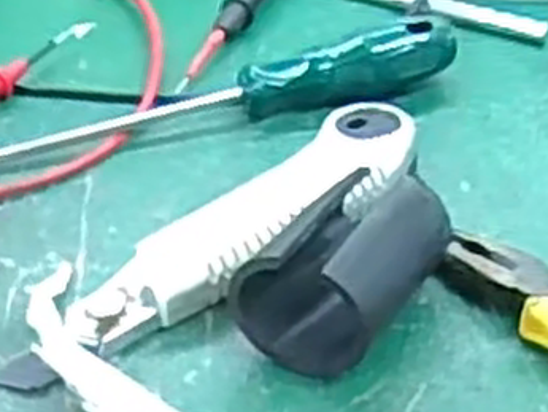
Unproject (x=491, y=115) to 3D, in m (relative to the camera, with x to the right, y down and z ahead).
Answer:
(0.083, -0.035, 0.475)

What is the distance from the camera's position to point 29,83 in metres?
0.50

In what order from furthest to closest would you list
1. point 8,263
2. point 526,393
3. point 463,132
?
point 463,132 > point 8,263 > point 526,393

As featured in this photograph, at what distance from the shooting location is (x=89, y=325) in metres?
0.37

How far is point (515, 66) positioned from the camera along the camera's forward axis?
506mm

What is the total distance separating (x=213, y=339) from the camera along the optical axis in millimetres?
378

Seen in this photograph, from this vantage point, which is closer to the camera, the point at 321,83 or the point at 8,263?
the point at 8,263

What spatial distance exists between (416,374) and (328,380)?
0.03m

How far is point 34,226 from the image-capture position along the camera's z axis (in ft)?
1.39

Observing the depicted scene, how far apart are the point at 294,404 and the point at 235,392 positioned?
1.8cm

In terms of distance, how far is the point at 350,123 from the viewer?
440 millimetres

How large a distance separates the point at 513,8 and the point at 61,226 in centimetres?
23.5

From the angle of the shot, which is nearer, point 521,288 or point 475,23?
point 521,288

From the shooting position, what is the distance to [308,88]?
473 mm

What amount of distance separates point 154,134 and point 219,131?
0.083 feet

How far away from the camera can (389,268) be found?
350 mm

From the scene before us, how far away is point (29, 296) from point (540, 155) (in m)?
0.20

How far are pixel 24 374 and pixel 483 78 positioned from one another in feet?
0.77

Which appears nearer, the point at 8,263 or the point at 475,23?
the point at 8,263

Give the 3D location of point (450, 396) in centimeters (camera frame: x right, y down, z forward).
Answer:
(5.1, 5.6, 35.6)

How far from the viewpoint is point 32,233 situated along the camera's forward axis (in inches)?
16.55

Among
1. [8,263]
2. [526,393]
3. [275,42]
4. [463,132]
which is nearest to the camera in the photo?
[526,393]

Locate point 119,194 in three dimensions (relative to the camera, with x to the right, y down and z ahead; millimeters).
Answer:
(-56, -4, 439)
